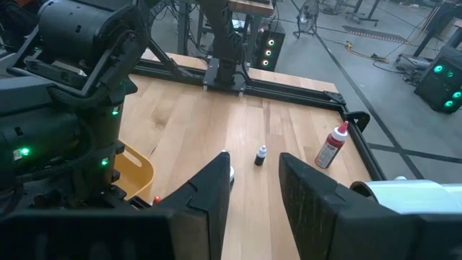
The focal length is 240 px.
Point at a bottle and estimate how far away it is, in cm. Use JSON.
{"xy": [336, 139], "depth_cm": 48.2}
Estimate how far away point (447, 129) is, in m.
2.510
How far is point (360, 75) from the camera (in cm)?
330.2
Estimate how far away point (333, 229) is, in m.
0.058
